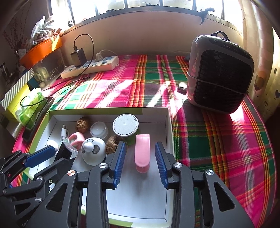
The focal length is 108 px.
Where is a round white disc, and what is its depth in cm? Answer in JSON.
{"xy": [125, 124], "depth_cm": 13.5}
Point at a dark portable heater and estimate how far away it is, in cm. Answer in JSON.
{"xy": [218, 77], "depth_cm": 11.7}
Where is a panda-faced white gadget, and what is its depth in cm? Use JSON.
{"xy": [92, 153], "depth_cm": 12.7}
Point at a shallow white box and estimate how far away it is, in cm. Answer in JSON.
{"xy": [169, 123], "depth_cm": 13.2}
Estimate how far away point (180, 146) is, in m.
0.144
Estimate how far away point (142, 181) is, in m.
0.118
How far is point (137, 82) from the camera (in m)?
0.251
